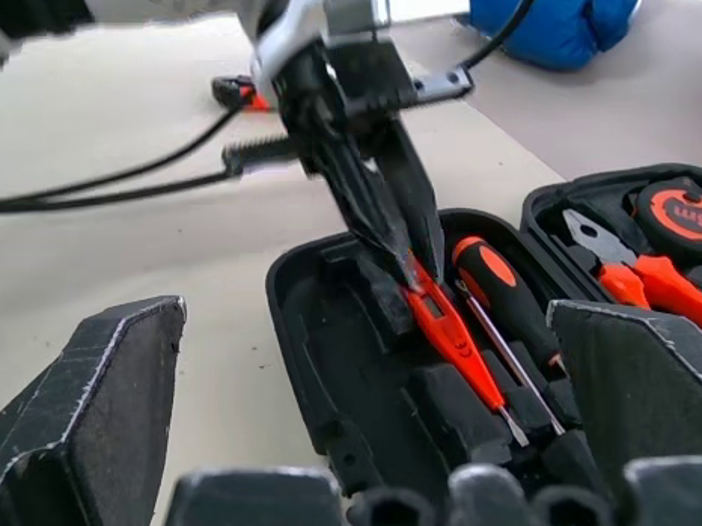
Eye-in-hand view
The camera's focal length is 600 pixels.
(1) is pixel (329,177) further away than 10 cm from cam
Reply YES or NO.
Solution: YES.
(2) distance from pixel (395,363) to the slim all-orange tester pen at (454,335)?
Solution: Around 3.1 cm.
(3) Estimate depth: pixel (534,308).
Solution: Around 28.7 cm.
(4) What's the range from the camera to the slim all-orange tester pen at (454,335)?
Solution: Around 26.8 cm.
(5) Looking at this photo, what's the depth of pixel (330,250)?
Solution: Around 30.3 cm.
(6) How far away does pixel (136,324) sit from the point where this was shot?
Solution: Around 7.8 cm.
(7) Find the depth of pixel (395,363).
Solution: Around 27.8 cm.
